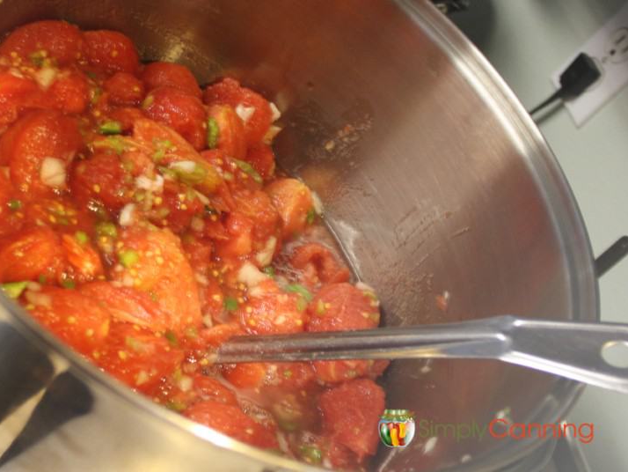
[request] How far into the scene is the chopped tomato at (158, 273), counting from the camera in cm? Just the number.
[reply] 48.5
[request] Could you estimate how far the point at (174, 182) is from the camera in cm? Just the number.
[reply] 51.5
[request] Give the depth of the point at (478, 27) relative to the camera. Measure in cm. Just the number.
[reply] 62.1
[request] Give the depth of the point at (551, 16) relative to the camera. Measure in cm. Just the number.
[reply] 58.8
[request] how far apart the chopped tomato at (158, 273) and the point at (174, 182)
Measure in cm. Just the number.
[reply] 5.3
